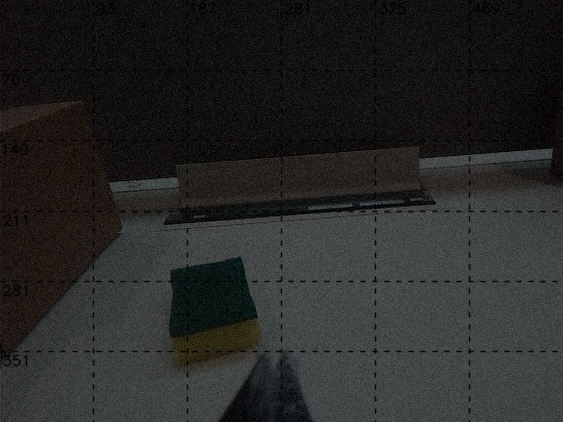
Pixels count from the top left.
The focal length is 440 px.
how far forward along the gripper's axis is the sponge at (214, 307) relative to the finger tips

Around 20.3 centimeters forward.

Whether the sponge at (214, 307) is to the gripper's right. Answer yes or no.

No

